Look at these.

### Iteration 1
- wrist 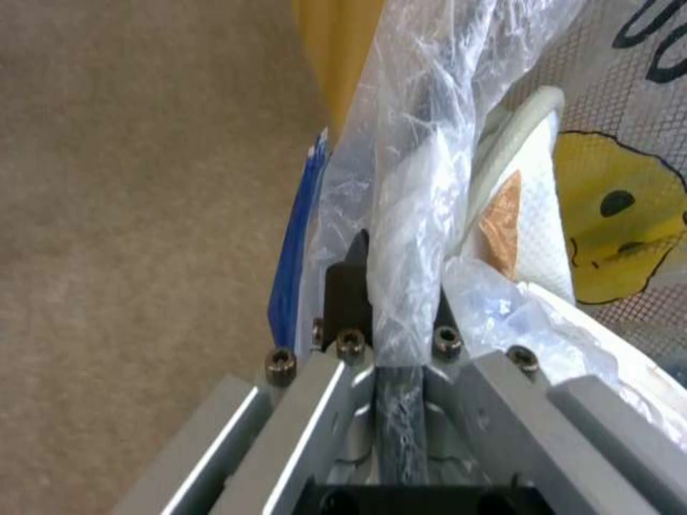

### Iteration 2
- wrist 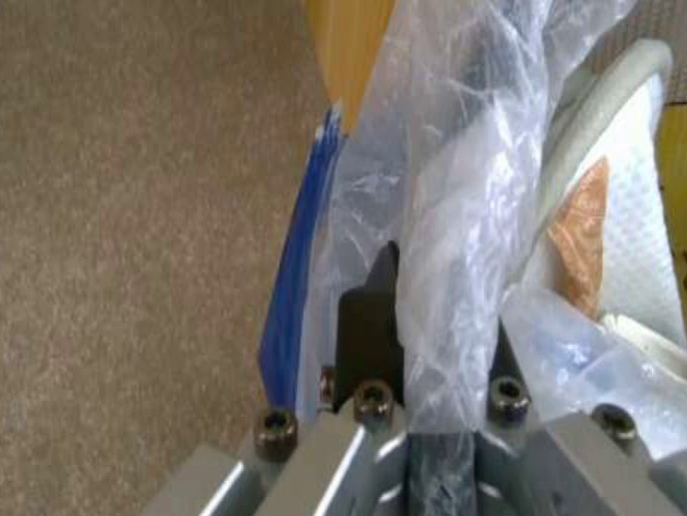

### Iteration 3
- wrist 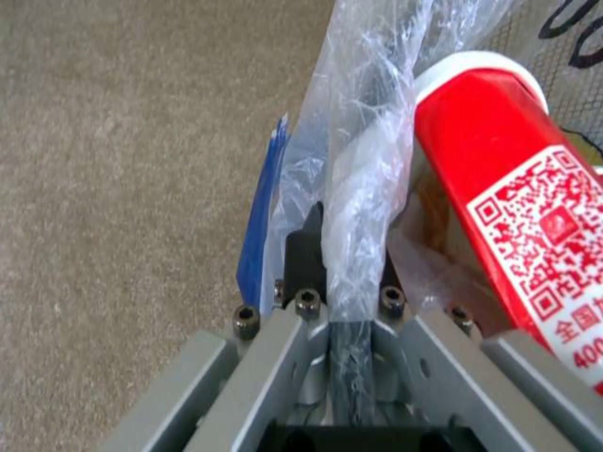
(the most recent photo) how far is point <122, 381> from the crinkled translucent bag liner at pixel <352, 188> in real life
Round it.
The segment joining the crinkled translucent bag liner at pixel <352, 188> and point <122, 381> has a length of 12 inches.
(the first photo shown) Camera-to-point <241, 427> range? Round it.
As far as I can tell, point <241, 427> is 3 inches from the camera.
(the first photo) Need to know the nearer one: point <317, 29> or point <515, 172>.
From the camera's viewpoint, the closer of point <317, 29> and point <515, 172> is point <515, 172>.
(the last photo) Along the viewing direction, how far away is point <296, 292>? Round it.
The camera sees point <296, 292> at a depth of 4 inches.
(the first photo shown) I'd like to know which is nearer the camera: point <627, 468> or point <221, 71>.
Looking at point <627, 468> and point <221, 71>, the camera sits closer to point <627, 468>.
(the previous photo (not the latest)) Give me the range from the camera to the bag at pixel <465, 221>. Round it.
The bag at pixel <465, 221> has a depth from the camera of 4 inches.
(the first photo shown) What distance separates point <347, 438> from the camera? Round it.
The distance from the camera to point <347, 438> is 4 inches.
